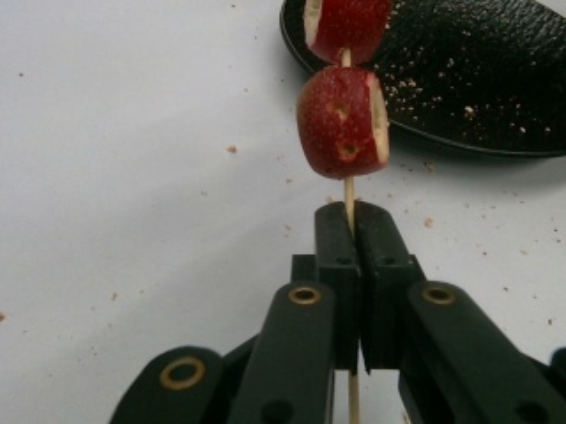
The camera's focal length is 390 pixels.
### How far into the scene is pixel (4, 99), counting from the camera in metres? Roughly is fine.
0.20 meters

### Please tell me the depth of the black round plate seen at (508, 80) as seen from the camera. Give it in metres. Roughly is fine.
0.23 meters

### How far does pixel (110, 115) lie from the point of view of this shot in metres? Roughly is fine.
0.20 meters

